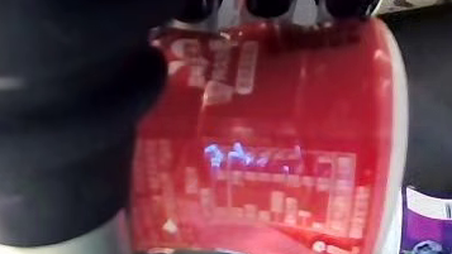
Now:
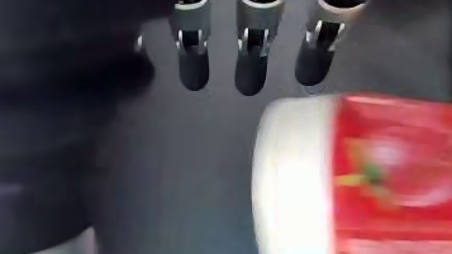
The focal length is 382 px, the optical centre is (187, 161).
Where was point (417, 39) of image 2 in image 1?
[433, 92]
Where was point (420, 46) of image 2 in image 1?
[436, 98]
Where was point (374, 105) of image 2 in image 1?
moved
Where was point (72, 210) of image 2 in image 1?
on the gripper
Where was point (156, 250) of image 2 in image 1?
out of view
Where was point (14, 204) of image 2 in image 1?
on the gripper
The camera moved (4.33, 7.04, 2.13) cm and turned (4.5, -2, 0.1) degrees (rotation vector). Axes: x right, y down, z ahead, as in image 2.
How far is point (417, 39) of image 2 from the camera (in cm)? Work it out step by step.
Same point in image 1: (433, 92)
Lens distortion: small
With the camera's turn undone = (433, 92) rotated by (-4.5, 2, -0.1) degrees = (449, 121)
Shift in y = 121 − 39 = 82 px
Pixels from centre = 121 − 161 = -40 px
Depth = (focal length × move down − pixels from centre × move ahead) / shift = (382 × 7.04 − (-40) × 2.13) / 82 = (2689.28 − (-85.2)) / 82 = 2774.48 / 82 = 33.8 cm
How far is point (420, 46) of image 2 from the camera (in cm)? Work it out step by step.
Same point in image 1: (436, 98)
Lens distortion: small
With the camera's turn undone = (436, 98) rotated by (-4.5, 2, -0.1) degrees = (453, 127)
Shift in y = 127 − 46 = 81 px
Pixels from centre = 127 − 161 = -34 px
Depth = (focal length × move down − pixels from centre × move ahead) / shift = (382 × 7.04 − (-34) × 2.13) / 81 = (2689.28 − (-72.42)) / 81 = 2761.7 / 81 = 34.1 cm
